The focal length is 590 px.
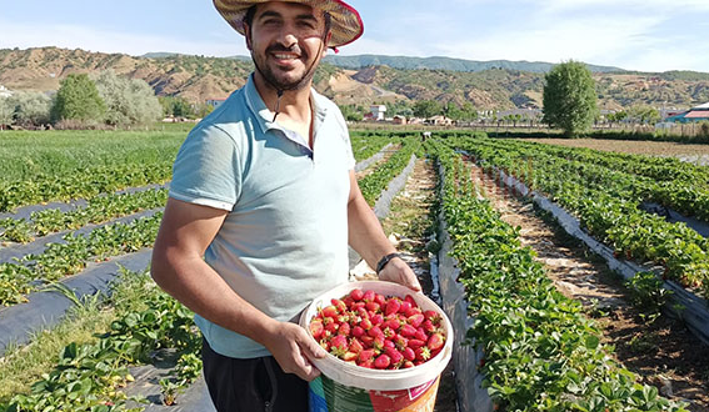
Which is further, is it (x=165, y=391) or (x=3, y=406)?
(x=165, y=391)

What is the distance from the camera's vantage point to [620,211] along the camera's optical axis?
9558 millimetres

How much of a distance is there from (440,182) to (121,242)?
1085 centimetres

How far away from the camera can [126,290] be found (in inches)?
260

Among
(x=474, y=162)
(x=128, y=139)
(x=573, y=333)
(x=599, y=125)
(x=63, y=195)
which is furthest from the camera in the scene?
(x=599, y=125)

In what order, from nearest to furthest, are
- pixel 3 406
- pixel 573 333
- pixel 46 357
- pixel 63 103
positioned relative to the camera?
pixel 3 406 < pixel 573 333 < pixel 46 357 < pixel 63 103

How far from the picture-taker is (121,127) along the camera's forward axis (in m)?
62.8

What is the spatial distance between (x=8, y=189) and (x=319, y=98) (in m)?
11.0

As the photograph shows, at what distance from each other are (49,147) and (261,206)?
2506 centimetres

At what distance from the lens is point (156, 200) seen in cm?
1243

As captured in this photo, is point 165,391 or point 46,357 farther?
point 46,357

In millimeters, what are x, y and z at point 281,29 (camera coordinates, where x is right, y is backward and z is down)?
(-234, -1934, -573)

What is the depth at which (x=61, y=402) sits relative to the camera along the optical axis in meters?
3.07

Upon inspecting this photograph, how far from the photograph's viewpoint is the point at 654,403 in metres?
2.64

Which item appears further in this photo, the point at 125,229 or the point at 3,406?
the point at 125,229

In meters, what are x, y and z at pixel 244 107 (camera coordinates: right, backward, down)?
(-0.35, -1.91, -0.32)

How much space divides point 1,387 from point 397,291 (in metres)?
3.66

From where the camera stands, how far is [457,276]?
6.54m

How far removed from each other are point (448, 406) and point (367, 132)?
57.4 metres

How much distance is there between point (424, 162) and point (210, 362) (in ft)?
88.2

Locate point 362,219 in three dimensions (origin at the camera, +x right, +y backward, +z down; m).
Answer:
(0.03, -2.58, 0.06)

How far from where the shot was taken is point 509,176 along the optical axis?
18358 mm

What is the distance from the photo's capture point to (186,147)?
5.88 feet
